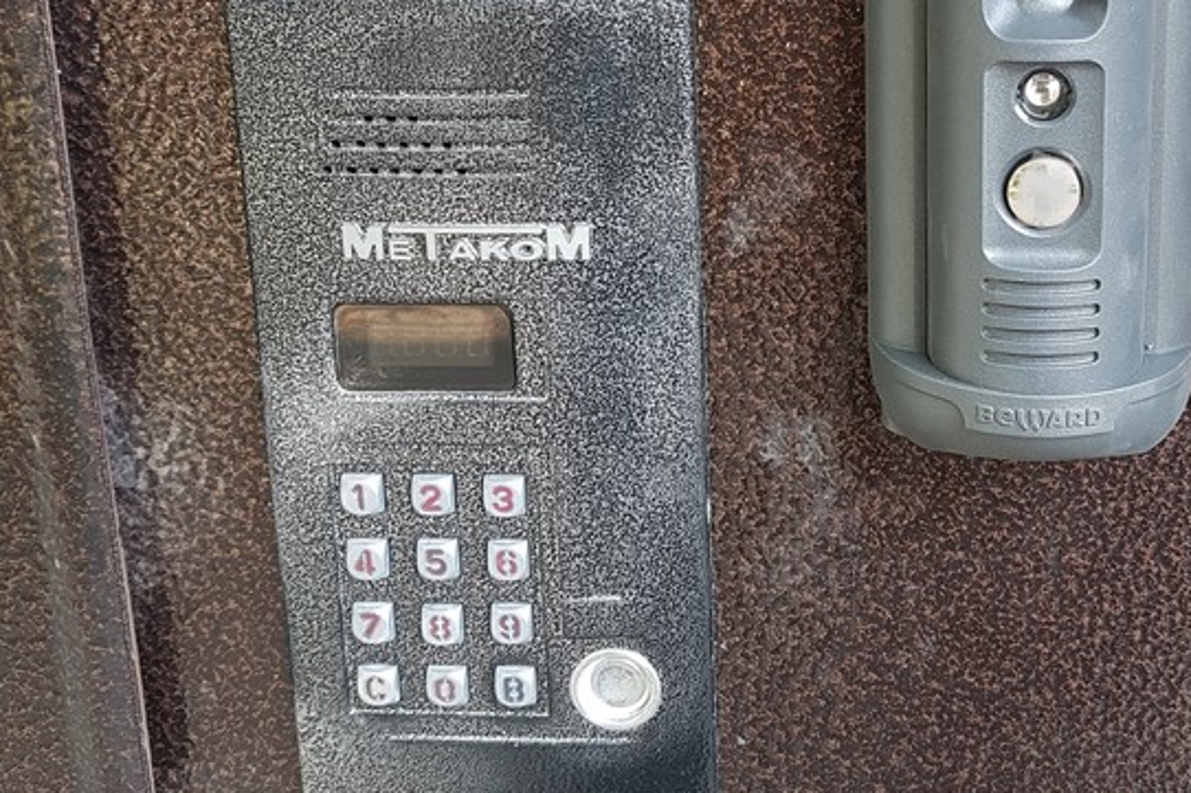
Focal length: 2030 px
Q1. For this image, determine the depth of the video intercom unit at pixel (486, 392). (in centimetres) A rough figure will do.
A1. about 51 centimetres

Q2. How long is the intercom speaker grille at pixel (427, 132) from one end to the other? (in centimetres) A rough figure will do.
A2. about 5 centimetres

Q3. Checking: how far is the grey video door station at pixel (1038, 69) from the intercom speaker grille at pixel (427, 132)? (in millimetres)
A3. about 153 millimetres

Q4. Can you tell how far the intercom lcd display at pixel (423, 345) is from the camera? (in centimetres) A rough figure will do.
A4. about 51 centimetres

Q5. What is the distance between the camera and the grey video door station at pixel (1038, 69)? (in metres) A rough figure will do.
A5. about 0.46 metres

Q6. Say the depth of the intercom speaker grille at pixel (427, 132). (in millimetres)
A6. about 504 millimetres

